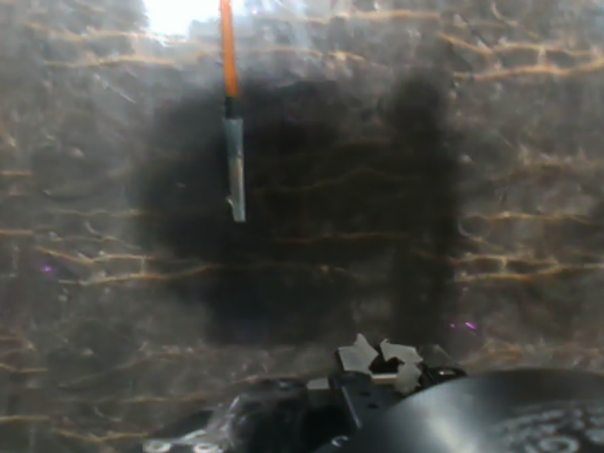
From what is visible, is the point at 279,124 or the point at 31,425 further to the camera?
the point at 31,425

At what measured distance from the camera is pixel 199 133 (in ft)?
1.286

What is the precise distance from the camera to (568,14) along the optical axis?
0.398 m

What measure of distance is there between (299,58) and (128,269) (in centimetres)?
18.3

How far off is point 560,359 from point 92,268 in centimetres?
36.0

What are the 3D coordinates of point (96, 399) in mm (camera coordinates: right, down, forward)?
(-153, 129, 446)

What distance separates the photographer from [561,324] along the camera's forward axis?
1.562 feet

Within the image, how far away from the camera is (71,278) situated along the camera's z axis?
1.355 feet

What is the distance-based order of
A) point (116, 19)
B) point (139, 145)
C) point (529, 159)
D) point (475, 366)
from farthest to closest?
point (475, 366) > point (529, 159) > point (139, 145) > point (116, 19)

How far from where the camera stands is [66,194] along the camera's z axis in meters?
0.394

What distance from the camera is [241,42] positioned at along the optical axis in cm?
37.8

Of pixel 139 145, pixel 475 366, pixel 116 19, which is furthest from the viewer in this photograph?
pixel 475 366

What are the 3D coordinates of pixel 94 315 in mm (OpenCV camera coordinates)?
(-146, 63, 424)

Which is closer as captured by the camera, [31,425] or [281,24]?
[281,24]

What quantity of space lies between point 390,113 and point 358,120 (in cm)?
2.2

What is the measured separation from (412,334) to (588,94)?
0.205m

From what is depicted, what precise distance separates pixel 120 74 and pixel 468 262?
0.896ft

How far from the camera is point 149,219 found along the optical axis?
1.333 feet

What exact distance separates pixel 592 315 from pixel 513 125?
167mm

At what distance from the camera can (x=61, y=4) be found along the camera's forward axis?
358 millimetres

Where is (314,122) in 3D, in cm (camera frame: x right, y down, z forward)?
(0.8, -6.8, 40.0)

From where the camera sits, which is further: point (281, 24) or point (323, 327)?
point (323, 327)

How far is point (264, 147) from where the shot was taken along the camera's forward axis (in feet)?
1.314
